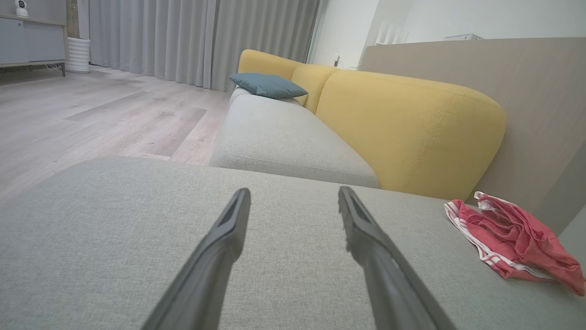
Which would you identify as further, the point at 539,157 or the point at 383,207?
the point at 539,157

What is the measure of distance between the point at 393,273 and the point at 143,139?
1.583 m

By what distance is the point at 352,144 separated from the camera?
3.512ft

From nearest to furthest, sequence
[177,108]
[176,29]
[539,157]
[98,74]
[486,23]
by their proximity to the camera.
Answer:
[539,157], [486,23], [177,108], [98,74], [176,29]

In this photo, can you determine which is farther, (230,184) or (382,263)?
(230,184)

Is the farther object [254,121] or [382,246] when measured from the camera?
[254,121]

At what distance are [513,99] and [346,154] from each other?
1.898 ft

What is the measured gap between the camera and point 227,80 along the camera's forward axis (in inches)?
134.41

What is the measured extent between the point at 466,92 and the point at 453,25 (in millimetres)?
985

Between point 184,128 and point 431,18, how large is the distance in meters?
1.889

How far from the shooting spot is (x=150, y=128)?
1.499 metres

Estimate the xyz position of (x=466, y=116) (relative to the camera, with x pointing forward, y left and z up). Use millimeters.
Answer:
(640, -508, 171)

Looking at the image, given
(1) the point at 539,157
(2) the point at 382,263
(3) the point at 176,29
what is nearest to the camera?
(2) the point at 382,263

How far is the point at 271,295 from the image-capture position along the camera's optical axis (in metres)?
0.230

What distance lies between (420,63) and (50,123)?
81.74 inches

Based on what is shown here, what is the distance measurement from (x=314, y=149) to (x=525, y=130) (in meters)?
0.669

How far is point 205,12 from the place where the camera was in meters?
2.990

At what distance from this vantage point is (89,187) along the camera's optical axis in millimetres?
320

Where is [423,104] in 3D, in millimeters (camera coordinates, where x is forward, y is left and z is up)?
(699, -414, 223)

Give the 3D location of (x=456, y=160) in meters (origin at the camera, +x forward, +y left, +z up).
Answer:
(0.693, -0.516, 0.045)

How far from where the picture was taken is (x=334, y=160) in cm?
74.6

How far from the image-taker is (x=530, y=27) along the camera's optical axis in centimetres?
87.2

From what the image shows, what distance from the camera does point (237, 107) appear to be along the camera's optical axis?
112.6 centimetres
